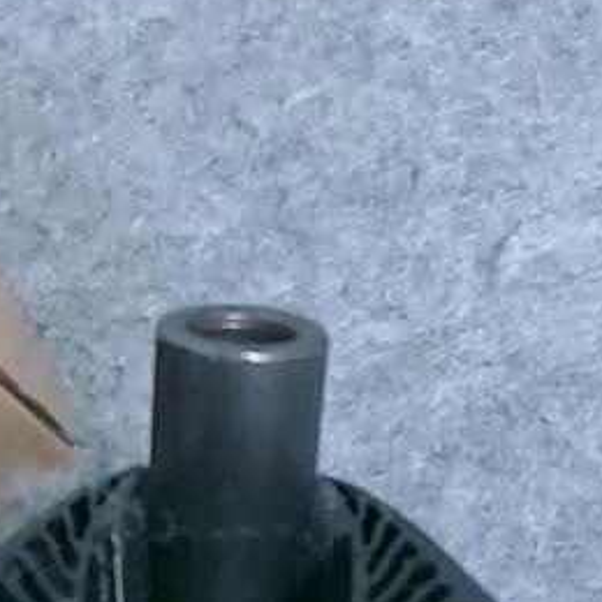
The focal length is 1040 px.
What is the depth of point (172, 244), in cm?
23.7
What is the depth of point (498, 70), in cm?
24.1
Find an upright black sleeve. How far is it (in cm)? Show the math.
Pixel: (239, 438)
Opposite edges: (149, 478), (315, 489)
Size in the image = √((315 − 149)² + (489 − 478)²) = 166 px
True size ≈ 1.8 cm
Distance = focal length × true size / size in the image = 1040 × 1.8 / 166 = 11.3 cm
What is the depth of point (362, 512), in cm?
11.6
